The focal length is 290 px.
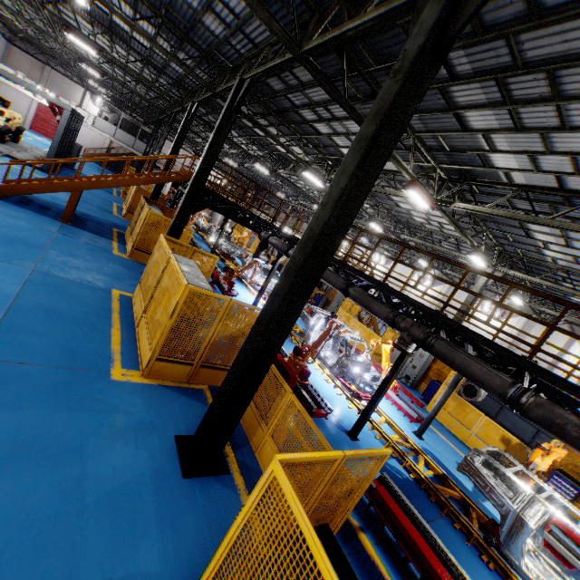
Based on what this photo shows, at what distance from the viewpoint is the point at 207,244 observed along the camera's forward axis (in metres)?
25.2

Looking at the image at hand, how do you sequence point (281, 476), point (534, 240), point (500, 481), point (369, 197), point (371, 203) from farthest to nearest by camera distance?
point (371, 203) → point (369, 197) → point (534, 240) → point (500, 481) → point (281, 476)

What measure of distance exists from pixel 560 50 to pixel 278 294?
6.61 metres

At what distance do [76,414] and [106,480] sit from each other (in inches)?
49.7

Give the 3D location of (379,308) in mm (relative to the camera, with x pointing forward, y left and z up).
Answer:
(8055, -2479, -516)

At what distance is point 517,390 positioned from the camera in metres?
5.37

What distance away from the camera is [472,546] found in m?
6.49

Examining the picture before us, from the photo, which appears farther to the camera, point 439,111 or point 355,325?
point 355,325

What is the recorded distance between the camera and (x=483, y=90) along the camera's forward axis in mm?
6805

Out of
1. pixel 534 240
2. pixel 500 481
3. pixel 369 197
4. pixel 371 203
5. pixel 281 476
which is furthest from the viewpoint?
pixel 371 203

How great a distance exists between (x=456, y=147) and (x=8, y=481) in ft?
41.7

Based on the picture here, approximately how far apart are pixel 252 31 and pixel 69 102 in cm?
3155

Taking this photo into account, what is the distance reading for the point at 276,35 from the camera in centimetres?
688

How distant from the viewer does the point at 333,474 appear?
327cm

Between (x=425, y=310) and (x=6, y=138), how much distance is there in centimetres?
2786

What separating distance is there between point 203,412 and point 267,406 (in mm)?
1378

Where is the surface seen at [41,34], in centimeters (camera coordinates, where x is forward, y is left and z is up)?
(2675, 2295, 2353)

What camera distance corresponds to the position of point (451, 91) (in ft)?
24.2

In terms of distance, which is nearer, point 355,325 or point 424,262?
point 355,325

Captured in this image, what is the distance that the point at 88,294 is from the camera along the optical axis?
8039 mm

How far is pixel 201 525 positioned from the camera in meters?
4.02

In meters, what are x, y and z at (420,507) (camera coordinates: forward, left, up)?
(6.84, -3.07, -5.12)
